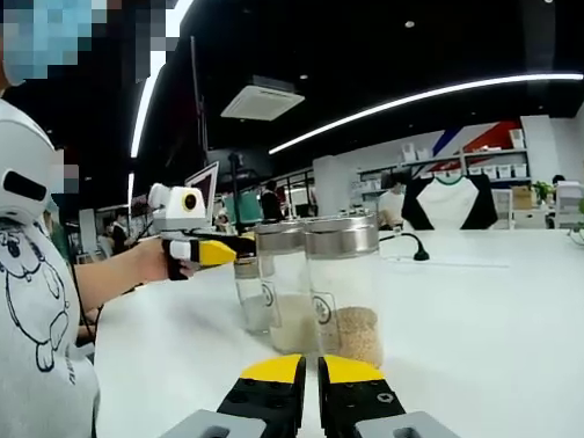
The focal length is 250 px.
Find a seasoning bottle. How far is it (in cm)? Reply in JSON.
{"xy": [341, 242], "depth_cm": 15.7}
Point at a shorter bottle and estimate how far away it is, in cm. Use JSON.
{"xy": [256, 312], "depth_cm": 26.2}
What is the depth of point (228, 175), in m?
2.032
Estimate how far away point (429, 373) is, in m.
0.156
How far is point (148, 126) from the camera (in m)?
3.025
